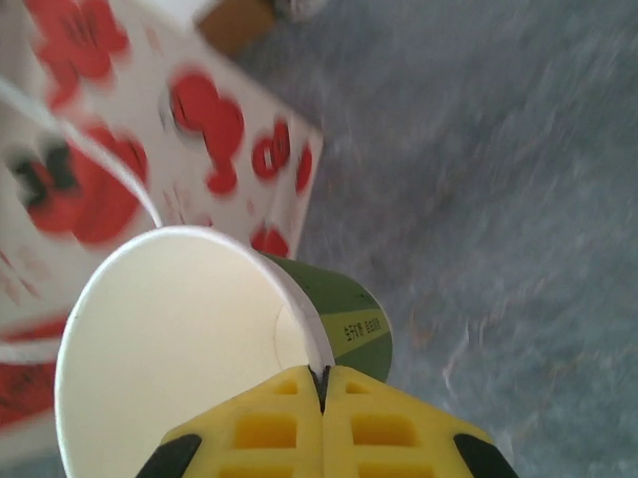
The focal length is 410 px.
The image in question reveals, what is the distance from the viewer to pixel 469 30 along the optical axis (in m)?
0.301

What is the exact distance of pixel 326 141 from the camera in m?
0.345

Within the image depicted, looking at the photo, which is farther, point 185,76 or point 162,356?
point 185,76

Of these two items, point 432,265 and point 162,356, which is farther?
point 432,265

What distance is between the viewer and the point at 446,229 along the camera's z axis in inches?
11.29

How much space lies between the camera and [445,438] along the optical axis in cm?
6.2

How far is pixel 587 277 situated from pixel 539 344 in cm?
4.9

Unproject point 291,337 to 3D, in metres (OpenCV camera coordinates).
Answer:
(-0.011, 0.040, 0.168)

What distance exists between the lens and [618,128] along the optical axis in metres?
0.246

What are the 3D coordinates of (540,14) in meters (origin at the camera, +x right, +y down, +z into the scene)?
(0.154, -0.157, 0.279)

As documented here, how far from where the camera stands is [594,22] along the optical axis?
26.2 cm

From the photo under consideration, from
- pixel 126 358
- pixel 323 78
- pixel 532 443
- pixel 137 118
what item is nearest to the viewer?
pixel 126 358

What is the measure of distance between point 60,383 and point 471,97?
0.957ft

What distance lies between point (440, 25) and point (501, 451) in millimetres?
303

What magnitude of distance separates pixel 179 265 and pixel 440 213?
20.7 cm

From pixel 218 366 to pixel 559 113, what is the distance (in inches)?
10.16

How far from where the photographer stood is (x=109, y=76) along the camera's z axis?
20.4 cm

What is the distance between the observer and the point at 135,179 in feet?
0.711

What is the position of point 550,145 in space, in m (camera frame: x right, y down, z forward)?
(0.151, -0.061, 0.263)

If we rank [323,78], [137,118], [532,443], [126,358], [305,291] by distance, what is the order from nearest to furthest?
[305,291] < [126,358] < [137,118] < [532,443] < [323,78]

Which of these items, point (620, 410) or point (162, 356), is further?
point (620, 410)

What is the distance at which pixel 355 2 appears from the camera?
354 mm

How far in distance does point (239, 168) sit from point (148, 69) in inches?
3.07
